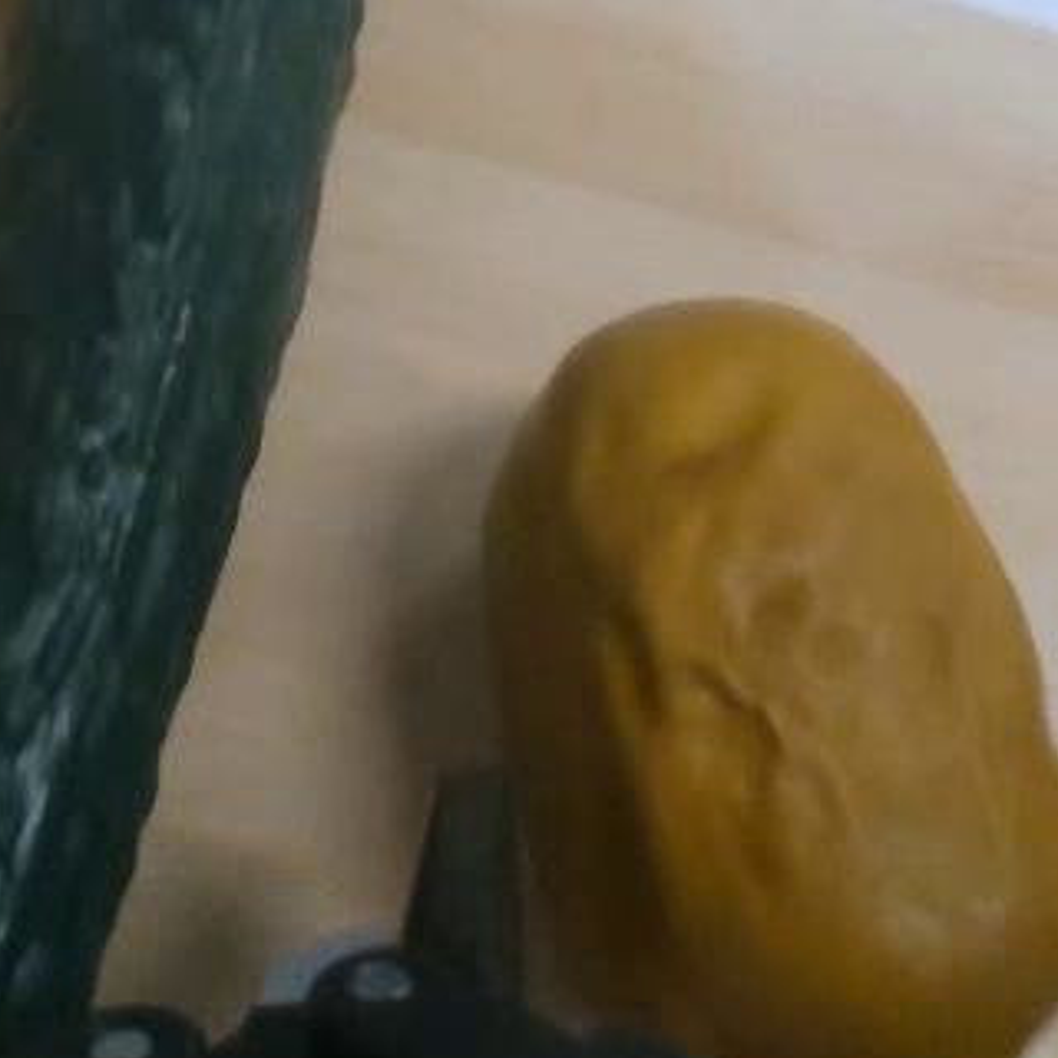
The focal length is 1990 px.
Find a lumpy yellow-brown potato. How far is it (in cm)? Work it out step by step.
Pixel: (798, 686)
Edge pixels: (505, 758), (1039, 685)
Size in pixels = √((1039 - 505)² + (758 - 685)²) = 539 px
Physical size ≈ 5.8 cm
Depth = focal length · physical size / size in pixels = 1990 · 5.8 / 539 = 21.4 cm
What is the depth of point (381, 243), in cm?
26.2
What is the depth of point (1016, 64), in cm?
29.3
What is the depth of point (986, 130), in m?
0.289
